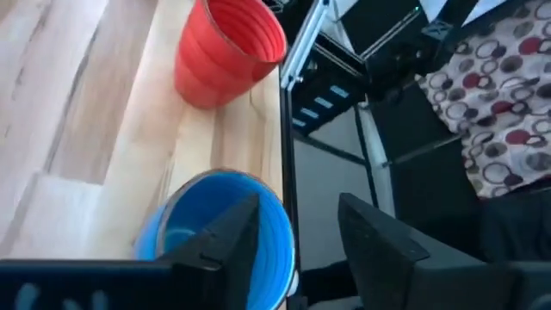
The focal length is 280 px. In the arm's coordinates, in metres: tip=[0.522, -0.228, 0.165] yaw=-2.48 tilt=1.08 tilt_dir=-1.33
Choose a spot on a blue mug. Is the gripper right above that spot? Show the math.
Blue mug: pixel (219, 188)
Going straight down, the gripper lands at: (163, 273)
Gap right in the picture ≈ -0.004 m
Gap up in the picture ≈ 0.037 m
Picture right, in the arm's axes = (cos(yaw), sin(yaw)) = (cos(-2.48), sin(-2.48)) = (-0.789, -0.614)
Picture up, in the arm's axes = (-sin(yaw), cos(yaw)) = (0.614, -0.789)
Move = gap right × picture right + gap up × picture up = -0.004 × (-0.789, -0.614) + 0.037 × (0.614, -0.789) = (0.026, -0.027) m
New position = tip + move = (0.522, -0.228) + (0.026, -0.027) = (0.548, -0.255) m
Length of the move = √(0.026² + (-0.027)²) = 0.037 m
Lined up (within 0.02 m)? 0.037 ≥ 0.02, so no
